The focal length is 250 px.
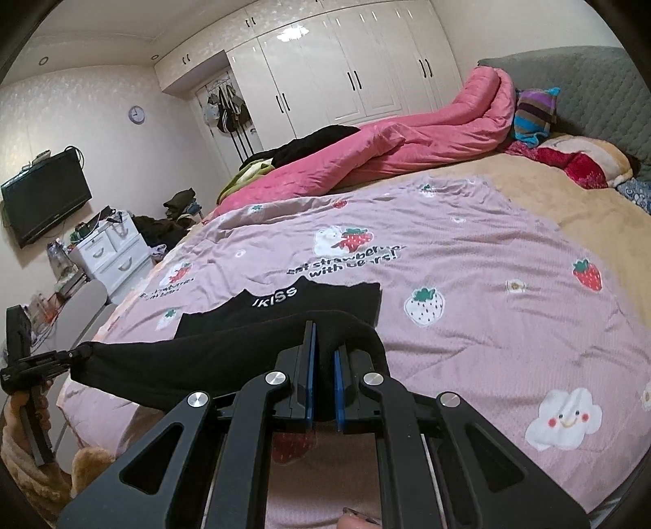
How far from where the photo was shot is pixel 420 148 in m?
0.908

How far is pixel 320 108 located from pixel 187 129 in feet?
6.091

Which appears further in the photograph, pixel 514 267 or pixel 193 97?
pixel 193 97

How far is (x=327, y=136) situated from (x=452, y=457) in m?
1.249

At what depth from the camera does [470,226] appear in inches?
17.83

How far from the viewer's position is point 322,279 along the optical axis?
48.1 centimetres

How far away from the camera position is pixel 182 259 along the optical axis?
33.13 inches

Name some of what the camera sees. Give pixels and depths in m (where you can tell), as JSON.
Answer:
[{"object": "garment", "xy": [285, 305], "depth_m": 0.437}, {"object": "wall TV", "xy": [45, 195]}, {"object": "grey headboard", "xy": [602, 86]}]

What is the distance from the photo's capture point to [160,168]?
217.7cm

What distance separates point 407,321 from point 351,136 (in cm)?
87.8

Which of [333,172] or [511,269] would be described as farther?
[333,172]

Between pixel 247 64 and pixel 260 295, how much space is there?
2768mm

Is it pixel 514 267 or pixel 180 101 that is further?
pixel 180 101

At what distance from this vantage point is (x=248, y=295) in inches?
19.26

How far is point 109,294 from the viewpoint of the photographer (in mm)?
1191

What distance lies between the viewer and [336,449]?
0.661 feet

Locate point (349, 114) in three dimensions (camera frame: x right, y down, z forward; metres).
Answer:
(0.274, -1.608, 2.262)

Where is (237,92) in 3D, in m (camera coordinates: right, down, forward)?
(-1.127, -2.288, 2.533)
